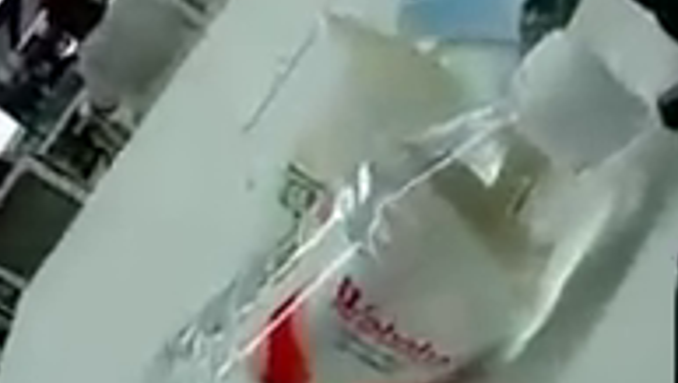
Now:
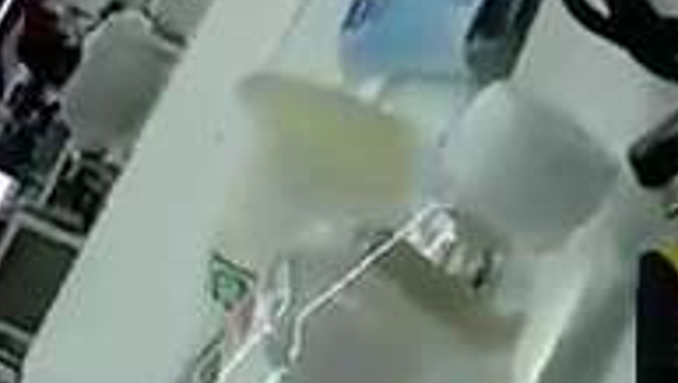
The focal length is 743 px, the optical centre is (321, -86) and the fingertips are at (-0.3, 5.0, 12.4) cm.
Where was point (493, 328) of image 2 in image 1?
[527, 246]
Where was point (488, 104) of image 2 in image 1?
[549, 46]
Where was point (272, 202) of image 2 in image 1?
[351, 117]
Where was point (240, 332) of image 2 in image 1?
[316, 224]
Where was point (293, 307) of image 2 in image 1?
[373, 196]
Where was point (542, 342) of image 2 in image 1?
[567, 260]
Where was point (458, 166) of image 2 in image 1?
[522, 92]
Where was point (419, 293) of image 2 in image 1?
[467, 212]
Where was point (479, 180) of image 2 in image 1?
[538, 103]
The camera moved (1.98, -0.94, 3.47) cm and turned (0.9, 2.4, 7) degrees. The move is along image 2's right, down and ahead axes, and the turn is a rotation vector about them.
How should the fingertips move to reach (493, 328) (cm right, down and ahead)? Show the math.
Same point in image 1: (527, 246)
Lens distortion: too large to triangulate
Depth by eye ≈ 14.5 cm
Right of the camera ≈ 3.9 cm
Down from the camera ≈ 9.3 cm
Offset = (right, down, depth) - fingertips = (3.9, 9.3, 14.5) - (-0.3, 5.0, 12.4) = (4.2, 4.3, 2.1) cm
Between the fingers? no
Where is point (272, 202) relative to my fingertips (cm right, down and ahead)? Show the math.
Same point in image 1: (351, 117)
Lens distortion: too large to triangulate
Depth by eye ≈ 18.9 cm
Right of the camera ≈ -1.3 cm
Down from the camera ≈ 7.7 cm
Offset = (right, down, depth) - fingertips = (-1.3, 7.7, 18.9) - (-0.3, 5.0, 12.4) = (-1.0, 2.7, 6.5) cm
Between the fingers? no
